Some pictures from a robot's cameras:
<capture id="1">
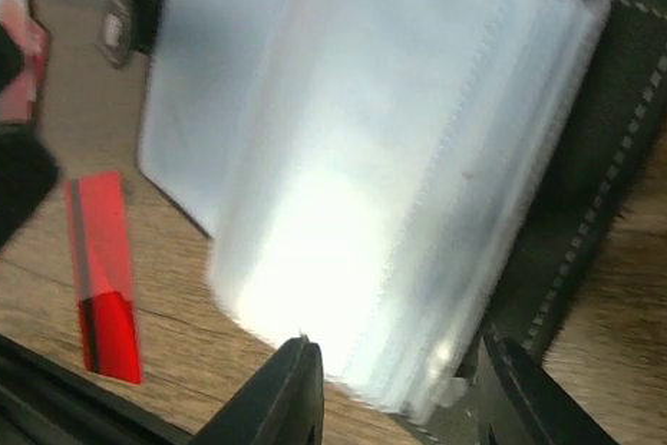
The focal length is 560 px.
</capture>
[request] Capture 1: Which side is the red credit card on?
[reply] Left.
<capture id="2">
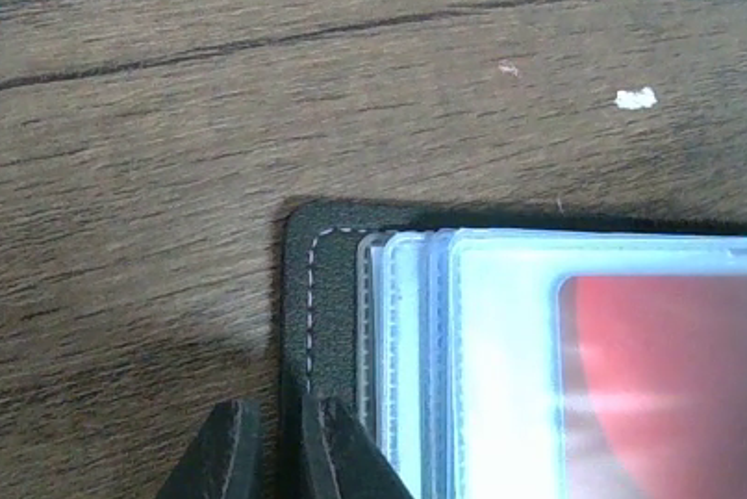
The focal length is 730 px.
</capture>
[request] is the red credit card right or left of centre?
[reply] Right.
